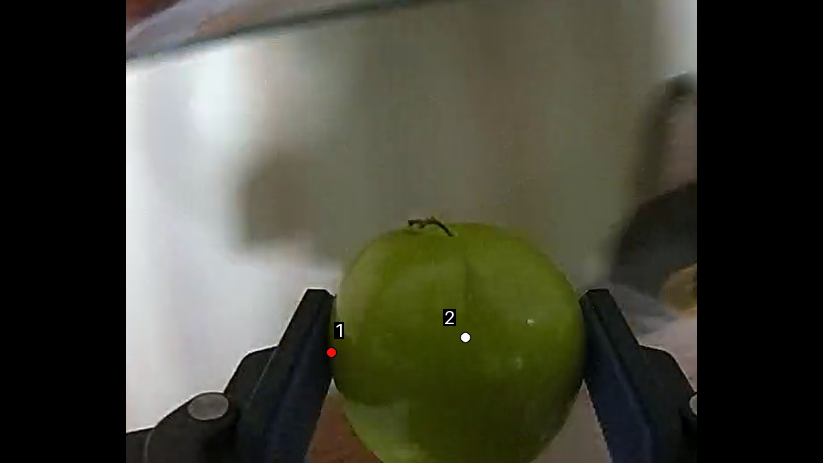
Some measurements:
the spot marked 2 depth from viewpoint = 95mm
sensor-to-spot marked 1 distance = 108mm
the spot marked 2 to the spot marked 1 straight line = 29mm
